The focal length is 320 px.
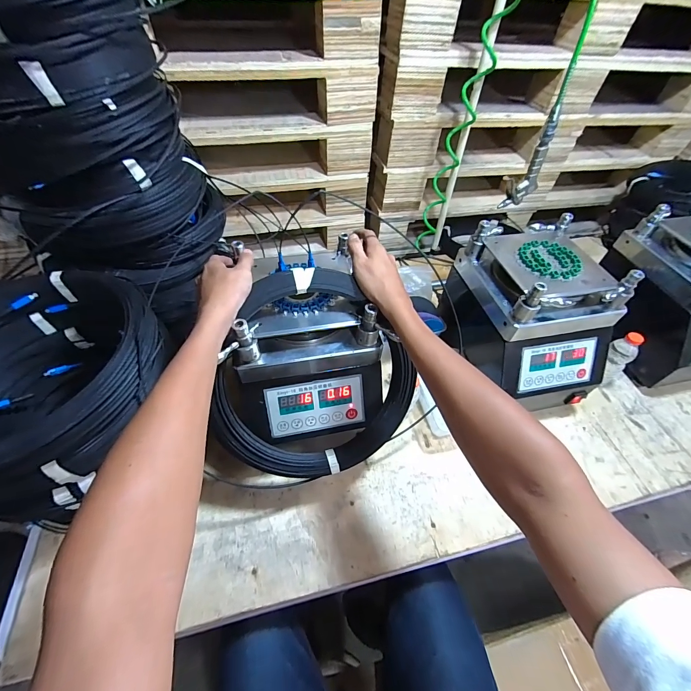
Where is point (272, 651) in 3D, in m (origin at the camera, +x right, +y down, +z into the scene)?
(-0.112, 0.469, 0.493)

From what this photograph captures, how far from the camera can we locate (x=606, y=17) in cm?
73.8

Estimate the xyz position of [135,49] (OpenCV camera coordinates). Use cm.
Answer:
(-30.0, -42.3, 46.0)

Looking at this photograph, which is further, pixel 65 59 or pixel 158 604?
pixel 65 59

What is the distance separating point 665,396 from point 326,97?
1.023m

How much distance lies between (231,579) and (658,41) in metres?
1.790

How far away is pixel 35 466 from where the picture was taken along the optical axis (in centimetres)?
35.2

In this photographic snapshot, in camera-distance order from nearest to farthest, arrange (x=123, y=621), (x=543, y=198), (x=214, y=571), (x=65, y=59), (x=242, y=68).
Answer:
(x=123, y=621), (x=65, y=59), (x=214, y=571), (x=242, y=68), (x=543, y=198)

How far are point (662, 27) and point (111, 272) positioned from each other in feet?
5.413

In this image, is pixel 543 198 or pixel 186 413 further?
pixel 543 198

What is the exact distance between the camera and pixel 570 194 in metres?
1.045

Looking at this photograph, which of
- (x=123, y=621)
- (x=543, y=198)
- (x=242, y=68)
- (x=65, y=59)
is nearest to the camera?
(x=123, y=621)

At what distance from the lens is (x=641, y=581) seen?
199 millimetres

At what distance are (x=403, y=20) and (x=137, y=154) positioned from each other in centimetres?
59.6

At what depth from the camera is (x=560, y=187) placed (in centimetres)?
119.0

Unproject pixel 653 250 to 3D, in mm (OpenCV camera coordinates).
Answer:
(647, -199, 675)

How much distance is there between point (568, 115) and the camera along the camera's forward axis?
921mm

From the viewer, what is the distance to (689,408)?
2.326 ft

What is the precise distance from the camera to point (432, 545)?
529 mm

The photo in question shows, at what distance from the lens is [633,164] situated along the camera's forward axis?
1.060 metres

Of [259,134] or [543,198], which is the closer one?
[259,134]

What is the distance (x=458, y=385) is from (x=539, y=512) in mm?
123

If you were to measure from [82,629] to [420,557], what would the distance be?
47.4 centimetres
